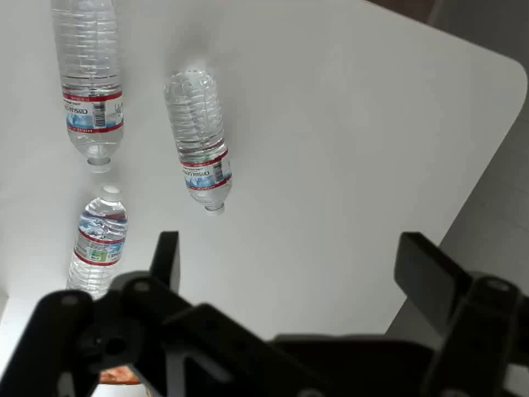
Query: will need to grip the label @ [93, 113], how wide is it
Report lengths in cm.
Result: 3.9 centimeters.
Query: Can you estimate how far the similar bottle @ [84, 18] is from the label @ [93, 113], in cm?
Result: 9.5 centimeters.
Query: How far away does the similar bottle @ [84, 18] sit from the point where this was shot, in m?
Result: 0.403 meters.
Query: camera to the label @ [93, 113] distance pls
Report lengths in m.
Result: 0.442 meters.
